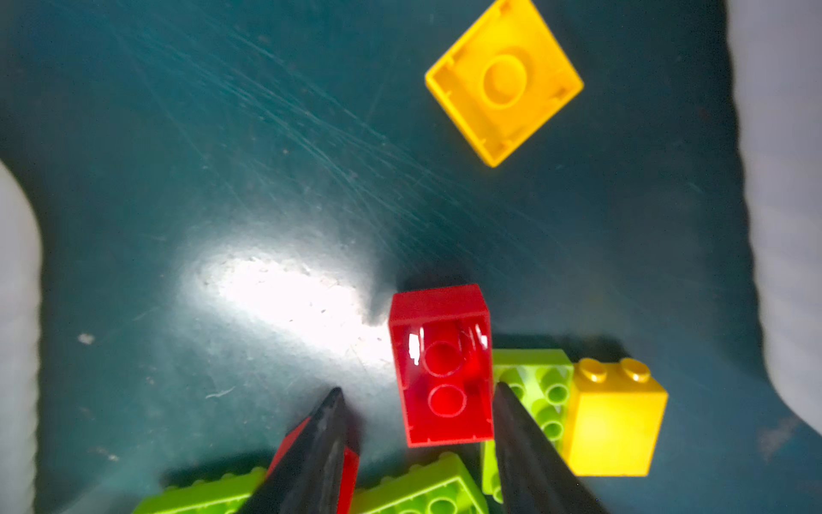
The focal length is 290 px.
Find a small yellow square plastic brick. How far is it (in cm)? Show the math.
Position in the image: (503, 79)
Endpoints: (465, 33), (544, 123)
Span in the image = sqrt((544 - 465)^2 + (123 - 33)^2) = 120 px
True span: about 3.2 cm
Depth = focal length * true span / span in the image = 290 * 3.2 / 120 = 7.7 cm
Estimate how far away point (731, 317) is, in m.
0.113
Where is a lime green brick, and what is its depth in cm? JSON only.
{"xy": [438, 488], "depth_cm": 12.7}
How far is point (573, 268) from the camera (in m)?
0.109
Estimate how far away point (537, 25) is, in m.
0.079
